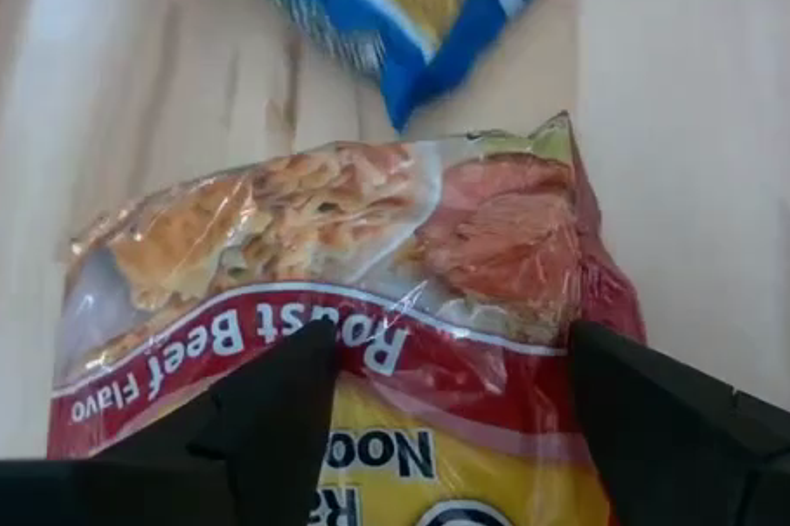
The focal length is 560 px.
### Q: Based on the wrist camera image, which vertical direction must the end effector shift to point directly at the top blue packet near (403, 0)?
up

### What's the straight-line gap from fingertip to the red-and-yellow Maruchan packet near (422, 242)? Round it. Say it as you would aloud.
two centimetres

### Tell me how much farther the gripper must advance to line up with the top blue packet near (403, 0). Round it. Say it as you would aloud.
six centimetres

